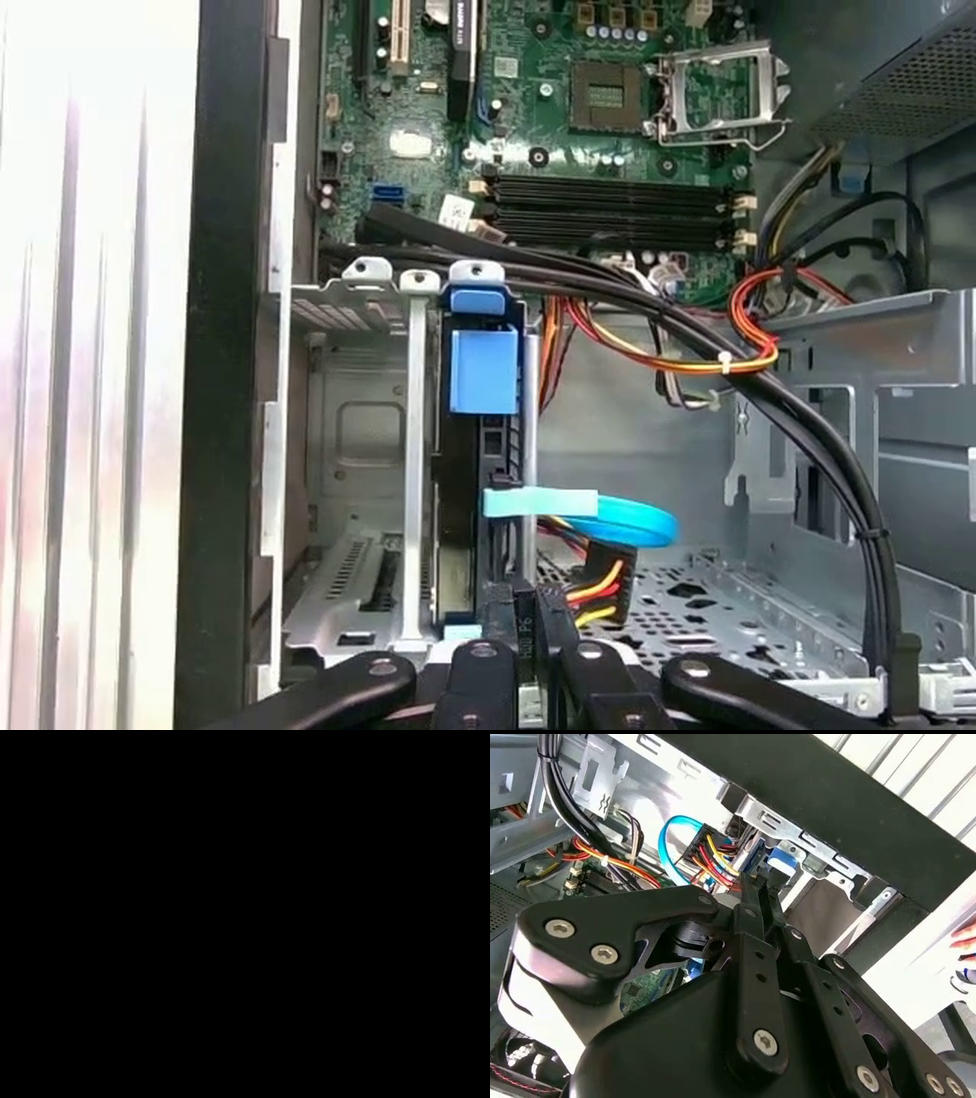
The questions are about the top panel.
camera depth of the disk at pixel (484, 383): 19.1cm
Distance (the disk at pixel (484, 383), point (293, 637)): 10.1cm
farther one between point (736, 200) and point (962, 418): point (736, 200)
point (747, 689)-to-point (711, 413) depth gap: 26.1cm
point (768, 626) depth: 25.5cm
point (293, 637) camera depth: 19.0cm
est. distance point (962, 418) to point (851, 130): 18.8cm
